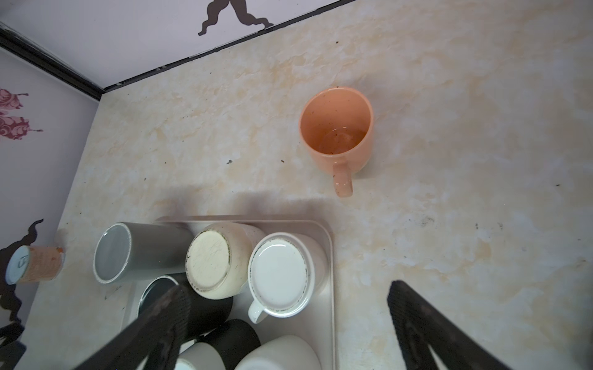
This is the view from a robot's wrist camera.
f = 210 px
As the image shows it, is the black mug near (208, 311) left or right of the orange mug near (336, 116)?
left
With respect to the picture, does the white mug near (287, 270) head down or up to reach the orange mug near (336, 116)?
up
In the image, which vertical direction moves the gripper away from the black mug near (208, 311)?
up
